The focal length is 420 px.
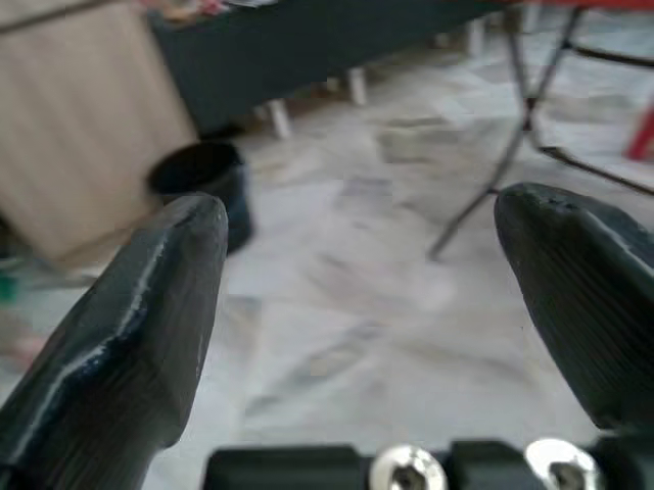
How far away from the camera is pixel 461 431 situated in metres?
0.796

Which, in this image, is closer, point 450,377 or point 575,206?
point 575,206

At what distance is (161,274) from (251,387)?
0.940 m

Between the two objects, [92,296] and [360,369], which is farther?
[360,369]

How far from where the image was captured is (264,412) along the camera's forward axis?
2.903ft

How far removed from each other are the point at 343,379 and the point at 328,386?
3.7cm

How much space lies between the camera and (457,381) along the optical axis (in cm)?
86.0

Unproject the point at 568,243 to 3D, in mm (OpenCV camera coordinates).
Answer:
(42, 0, 71)

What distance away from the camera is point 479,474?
0.208 ft

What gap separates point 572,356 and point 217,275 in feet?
0.246

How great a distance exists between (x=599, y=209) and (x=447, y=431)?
2.759ft

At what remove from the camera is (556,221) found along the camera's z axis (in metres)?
0.074

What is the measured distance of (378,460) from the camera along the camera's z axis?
6.4 centimetres

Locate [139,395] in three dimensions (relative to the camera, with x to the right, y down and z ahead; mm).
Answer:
(-32, 27, 71)

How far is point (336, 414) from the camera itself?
0.852 m

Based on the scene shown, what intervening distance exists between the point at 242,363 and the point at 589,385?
3.207 feet

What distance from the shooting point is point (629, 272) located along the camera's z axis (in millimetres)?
61

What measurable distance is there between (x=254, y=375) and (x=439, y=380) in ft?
1.355

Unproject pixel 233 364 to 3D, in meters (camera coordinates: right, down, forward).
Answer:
(-0.220, 0.295, 0.983)

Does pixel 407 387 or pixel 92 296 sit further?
pixel 407 387

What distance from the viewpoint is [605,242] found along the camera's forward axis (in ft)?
0.212
